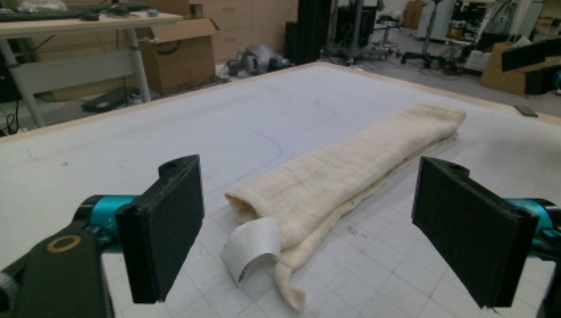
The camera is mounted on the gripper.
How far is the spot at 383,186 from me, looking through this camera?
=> 10.5 in
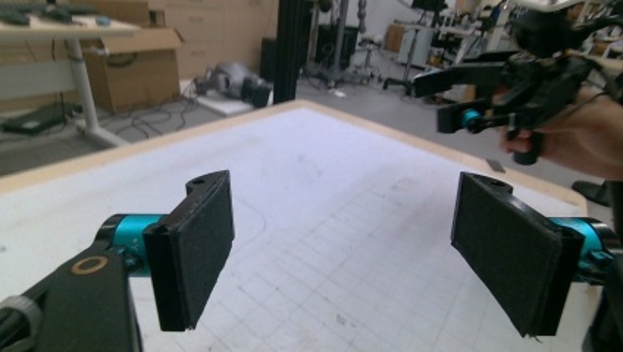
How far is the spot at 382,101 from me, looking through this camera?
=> 127.3 in
